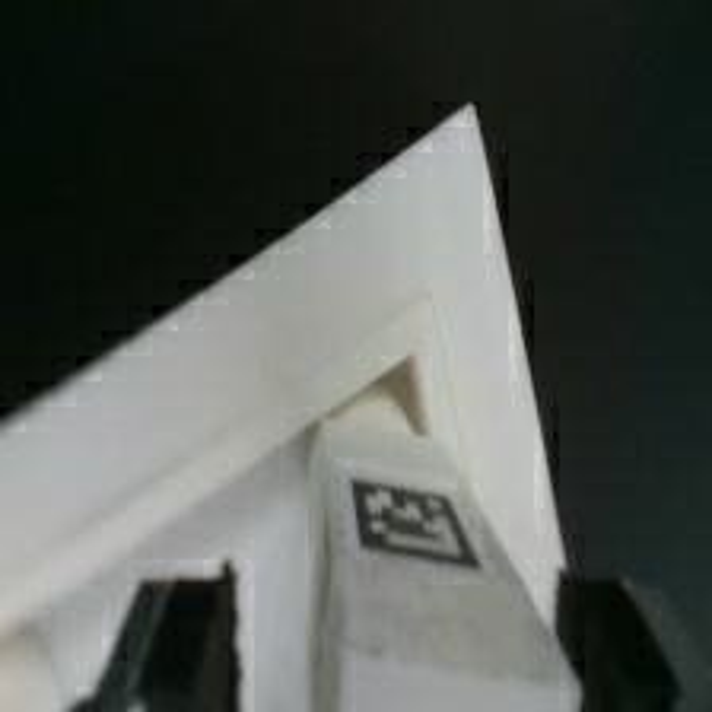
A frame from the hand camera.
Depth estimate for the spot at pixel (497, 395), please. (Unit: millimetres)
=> 132 mm
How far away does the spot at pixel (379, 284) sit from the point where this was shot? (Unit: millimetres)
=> 128 mm
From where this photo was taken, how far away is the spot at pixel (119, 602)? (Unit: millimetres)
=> 153 mm
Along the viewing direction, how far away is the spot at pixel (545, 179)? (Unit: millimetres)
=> 158 mm
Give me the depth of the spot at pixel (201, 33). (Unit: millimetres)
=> 144 mm
